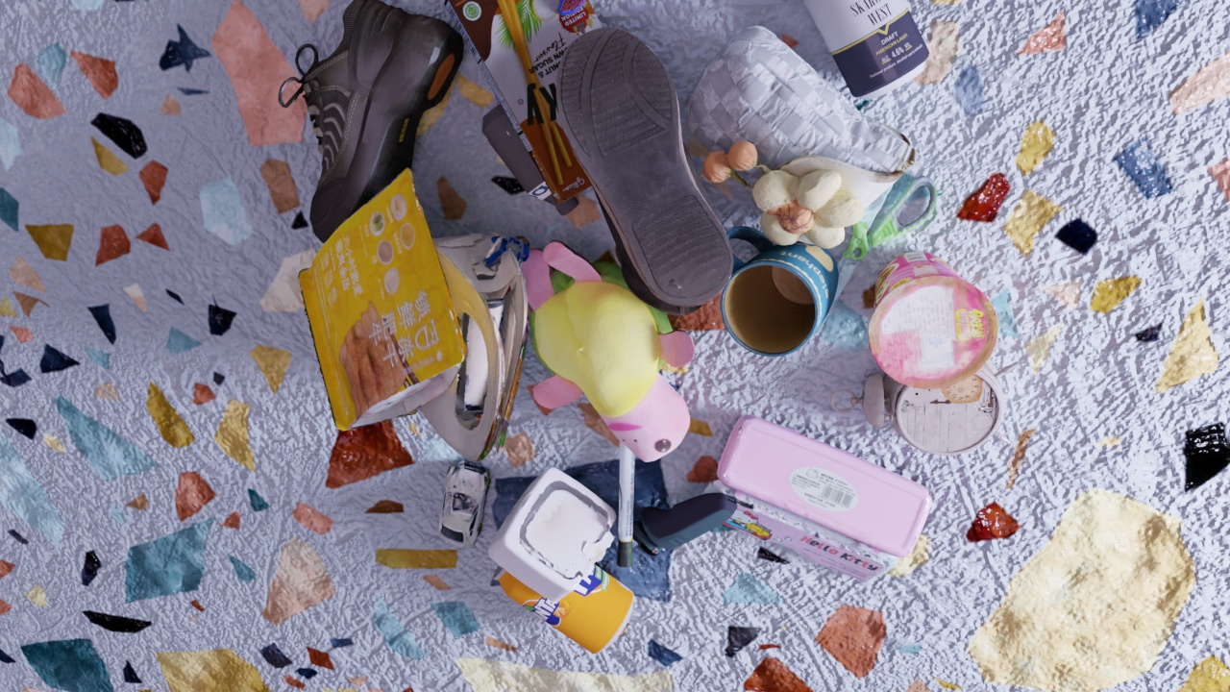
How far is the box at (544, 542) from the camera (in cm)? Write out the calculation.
Edges: (589, 489), (522, 583)
Real size across the line of sight ≈ 11.7 cm
Apparent size = √((589 - 522)² + (583 - 489)²) = 115 px
Focal length ≈ 880 px
Distance from the camera = focal length · real size / apparent size = 880 · 11.7 / 115 = 89.5 cm
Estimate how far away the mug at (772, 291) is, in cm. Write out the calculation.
Edges: (759, 231), (759, 353)
Real size across the line of sight ≈ 10.5 cm
Apparent size = 353 - 231 = 122 px
Distance from the camera = focal length · real size / apparent size = 880 · 10.5 / 122 = 75.7 cm
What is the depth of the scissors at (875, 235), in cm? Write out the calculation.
Edges: (936, 204), (829, 312)
Real size across the line of sight ≈ 13.5 cm
Apparent size = √((936 - 829)² + (312 - 204)²) = 152 px
Distance from the camera = focal length · real size / apparent size = 880 · 13.5 / 152 = 78.2 cm
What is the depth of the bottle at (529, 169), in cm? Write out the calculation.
Edges: (485, 114), (566, 215)
Real size across the line of sight ≈ 11.5 cm
Apparent size = √((566 - 485)² + (215 - 114)²) = 129 px
Distance from the camera = focal length · real size / apparent size = 880 · 11.5 / 129 = 78.4 cm
